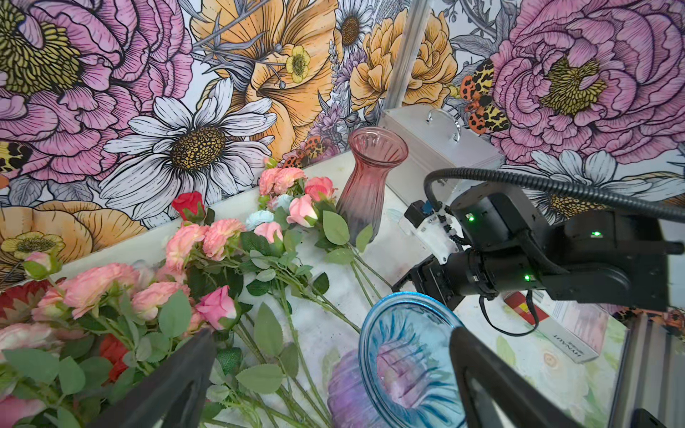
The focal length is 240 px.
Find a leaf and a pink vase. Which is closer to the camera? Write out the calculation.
Leaf: pixel (260, 378), depth ≈ 30.2 cm
Pink vase: pixel (379, 147), depth ≈ 39.9 cm
Depths: 30.2 < 39.9
Closer to the camera: leaf
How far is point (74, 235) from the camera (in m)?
0.41
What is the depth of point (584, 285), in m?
0.22
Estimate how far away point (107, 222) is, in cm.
43.9
